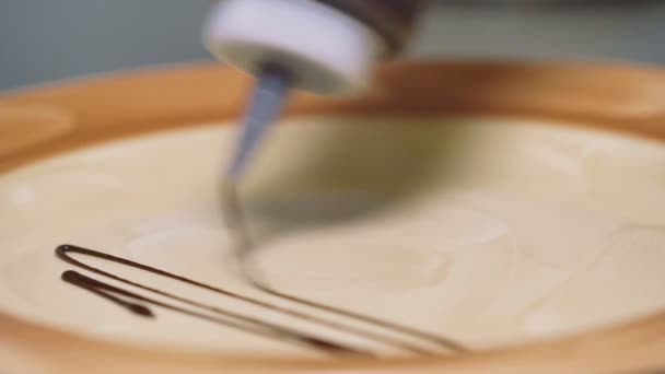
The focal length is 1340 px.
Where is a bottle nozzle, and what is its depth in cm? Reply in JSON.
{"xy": [260, 114], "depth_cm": 34.3}
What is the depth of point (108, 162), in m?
0.403
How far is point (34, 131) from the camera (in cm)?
40.5
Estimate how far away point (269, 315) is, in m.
0.305
